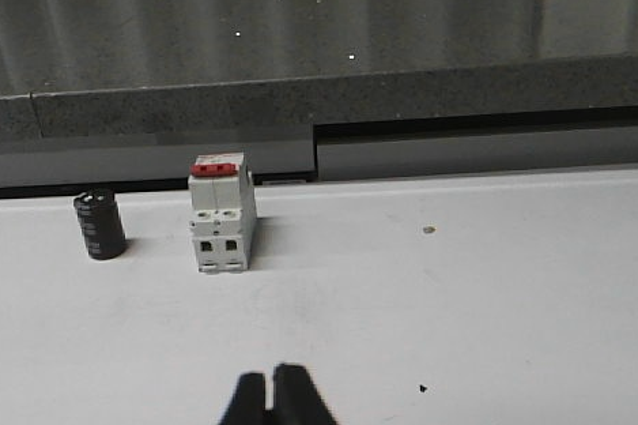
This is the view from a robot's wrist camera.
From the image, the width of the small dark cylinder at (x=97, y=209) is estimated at 2.7 cm.
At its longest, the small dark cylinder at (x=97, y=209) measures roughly 5.1 cm.
